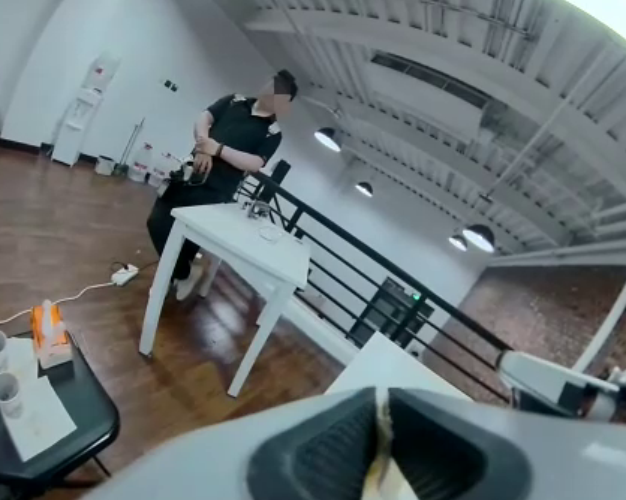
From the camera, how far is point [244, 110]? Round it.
About 1.22 m.
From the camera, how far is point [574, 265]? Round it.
About 1.68 m.
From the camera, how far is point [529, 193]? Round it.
About 2.27 m.
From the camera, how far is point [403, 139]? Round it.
About 3.21 m.
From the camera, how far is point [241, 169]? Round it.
About 1.31 m.
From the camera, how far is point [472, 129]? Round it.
About 1.80 m.
